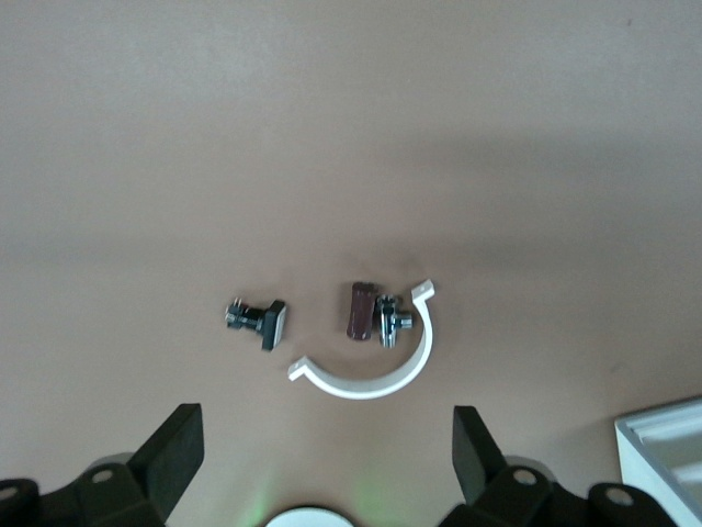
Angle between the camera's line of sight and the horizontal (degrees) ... 69
